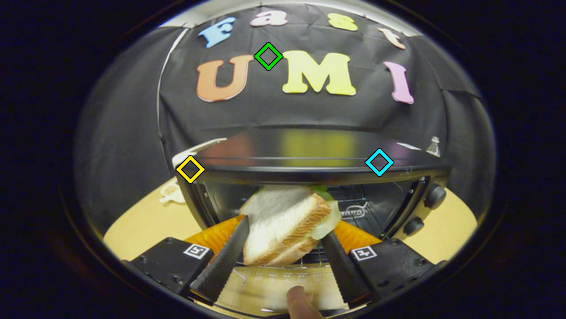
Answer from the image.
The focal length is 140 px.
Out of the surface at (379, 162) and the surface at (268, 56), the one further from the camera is the surface at (268, 56).
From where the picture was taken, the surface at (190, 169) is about 4.2in away.
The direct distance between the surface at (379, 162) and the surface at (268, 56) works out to 27.6in.
